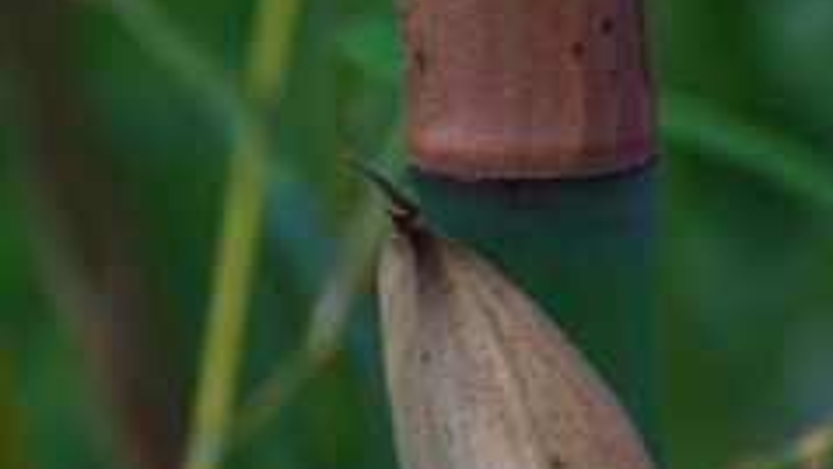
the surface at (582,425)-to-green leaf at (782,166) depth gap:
137 mm
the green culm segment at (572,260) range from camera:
521 mm
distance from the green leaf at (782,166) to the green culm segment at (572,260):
129 mm
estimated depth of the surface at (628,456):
511 mm
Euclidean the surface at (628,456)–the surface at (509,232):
31 mm
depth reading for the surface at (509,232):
520 mm
